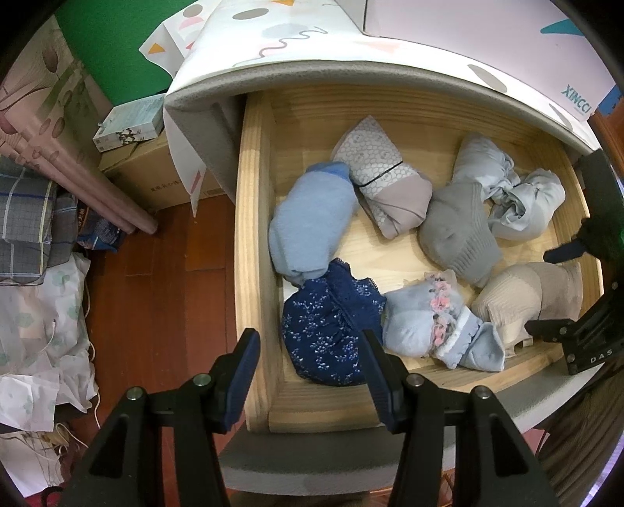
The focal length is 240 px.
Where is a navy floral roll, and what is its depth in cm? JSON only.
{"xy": [323, 332], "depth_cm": 16.4}
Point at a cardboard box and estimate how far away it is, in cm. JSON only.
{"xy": [148, 175], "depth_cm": 40.9}
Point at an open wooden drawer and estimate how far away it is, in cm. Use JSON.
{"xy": [254, 234], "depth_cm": 14.0}
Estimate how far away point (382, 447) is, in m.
0.091
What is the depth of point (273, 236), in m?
0.169
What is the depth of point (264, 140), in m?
0.171
